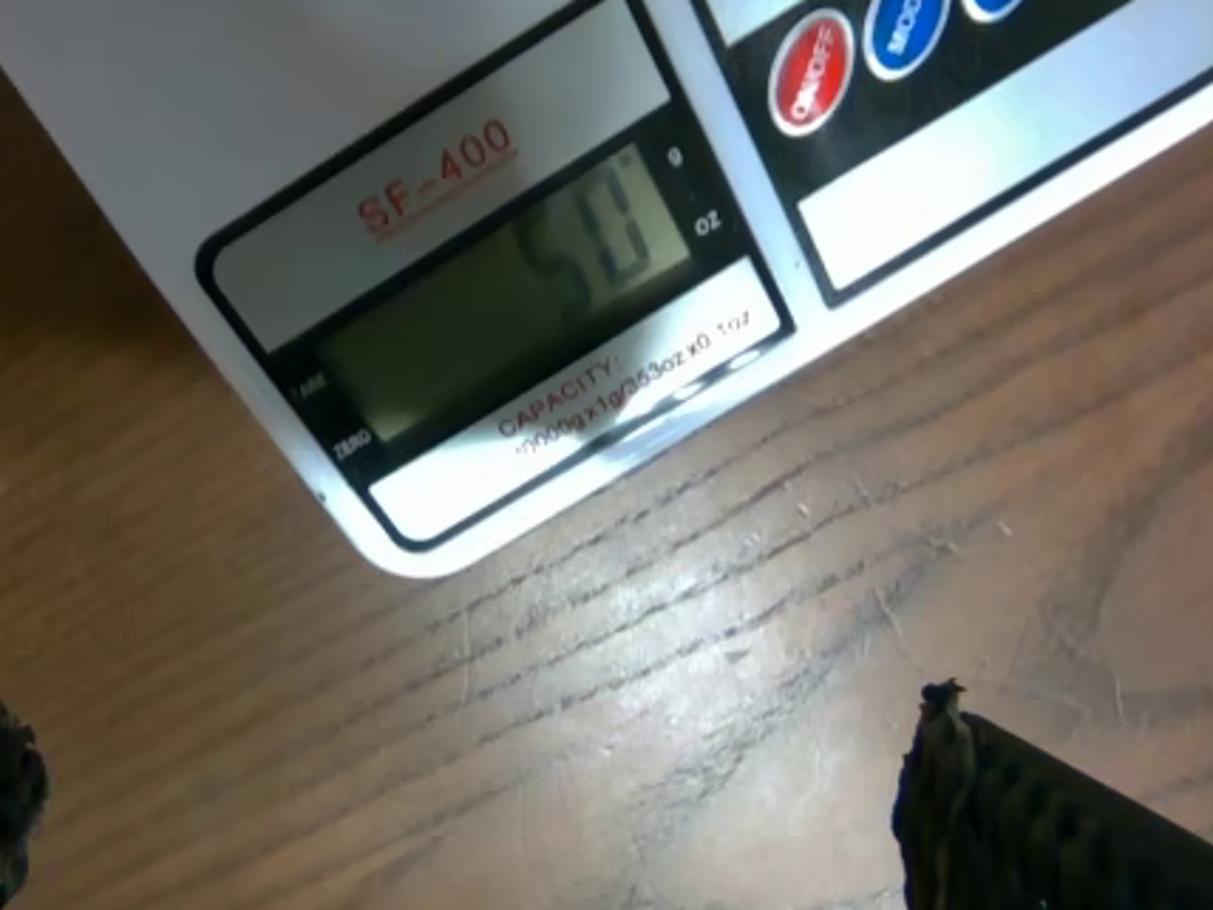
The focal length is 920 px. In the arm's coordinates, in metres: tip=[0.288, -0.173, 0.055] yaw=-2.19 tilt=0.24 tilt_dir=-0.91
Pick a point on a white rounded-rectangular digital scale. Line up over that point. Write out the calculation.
White rounded-rectangular digital scale: pixel (522, 174)
Spot straight below the gripper: (447, 583)
Error right in the image ~ 0.010 m
Error up in the image ~ 0.061 m
Image right, in the arm's axes = (cos(yaw), sin(yaw)) = (cos(-2.19), sin(-2.19)) = (-0.580, -0.814)
Image up, in the arm's axes = (-sin(yaw), cos(yaw)) = (0.814, -0.580)
Move = error right * image right + error up * image up = 0.010 * (-0.580, -0.814) + 0.061 * (0.814, -0.580) = (0.044, -0.044) m
Target = tip + move = (0.288, -0.173) + (0.044, -0.044) = (0.332, -0.217) m
Length of the move = sqrt(0.044**2 + (-0.044)**2) = 0.062 m
Lined up before moving (within 0.02 m)? 0.062 >= 0.02, so no
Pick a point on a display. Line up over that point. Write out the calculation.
Display: pixel (537, 293)
Spot straight below the gripper: (447, 583)
Error right in the image ~ 0.012 m
Error up in the image ~ 0.045 m
Image right, in the arm's axes = (cos(yaw), sin(yaw)) = (cos(-2.19), sin(-2.19)) = (-0.580, -0.814)
Image up, in the arm's axes = (-sin(yaw), cos(yaw)) = (0.814, -0.580)
Move = error right * image right + error up * image up = 0.012 * (-0.580, -0.814) + 0.045 * (0.814, -0.580) = (0.030, -0.036) m
Target = tip + move = (0.288, -0.173) + (0.030, -0.036) = (0.318, -0.209) m
Length of the move = sqrt(0.030**2 + (-0.036)**2) = 0.047 m
Lined up before moving (within 0.02 m)? 0.047 >= 0.02, so no
